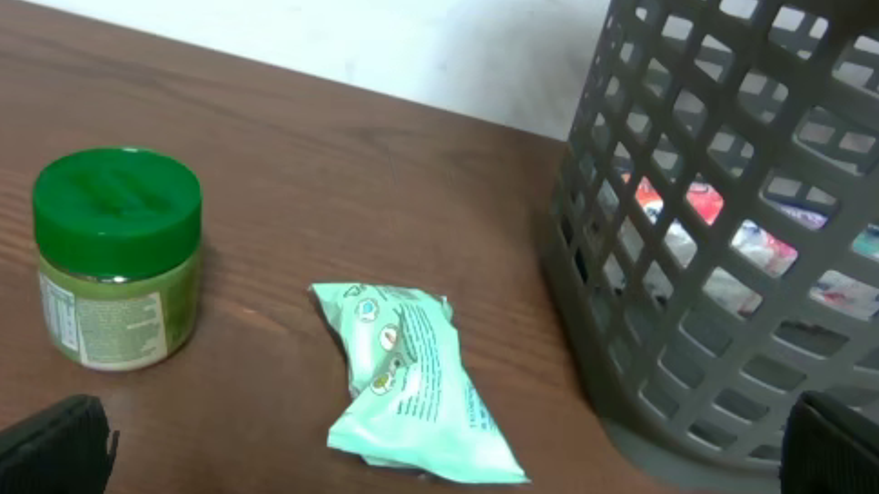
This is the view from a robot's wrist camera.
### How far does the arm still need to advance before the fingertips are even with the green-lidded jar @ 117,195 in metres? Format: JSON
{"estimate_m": 0.152}

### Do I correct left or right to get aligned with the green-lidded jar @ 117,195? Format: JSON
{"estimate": "left"}

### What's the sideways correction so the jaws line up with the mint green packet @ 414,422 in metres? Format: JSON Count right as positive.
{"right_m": 0.009}

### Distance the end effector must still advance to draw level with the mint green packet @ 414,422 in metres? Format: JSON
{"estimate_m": 0.109}

